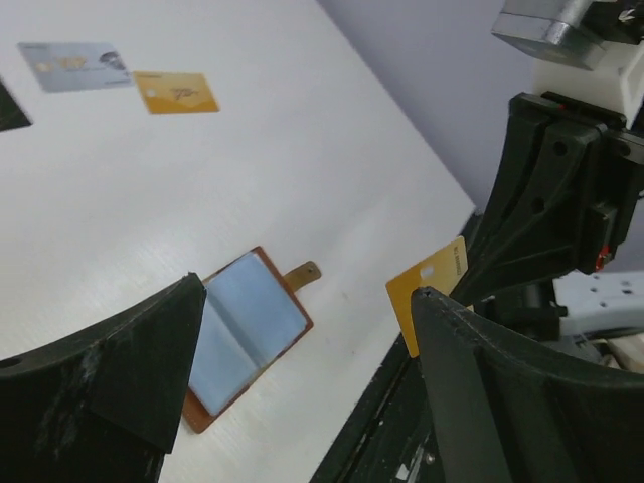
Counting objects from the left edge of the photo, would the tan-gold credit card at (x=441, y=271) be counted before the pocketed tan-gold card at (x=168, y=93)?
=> No.
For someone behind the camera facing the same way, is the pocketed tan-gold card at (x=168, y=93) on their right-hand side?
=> No.
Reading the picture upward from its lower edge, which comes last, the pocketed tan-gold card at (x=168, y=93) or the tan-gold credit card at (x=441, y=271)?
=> The pocketed tan-gold card.
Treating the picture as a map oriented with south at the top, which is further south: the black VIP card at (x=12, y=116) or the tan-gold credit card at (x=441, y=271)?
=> The black VIP card.
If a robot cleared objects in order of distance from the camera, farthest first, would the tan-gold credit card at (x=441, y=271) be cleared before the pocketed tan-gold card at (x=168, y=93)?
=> No.
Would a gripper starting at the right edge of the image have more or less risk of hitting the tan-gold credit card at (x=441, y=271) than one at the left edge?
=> More.
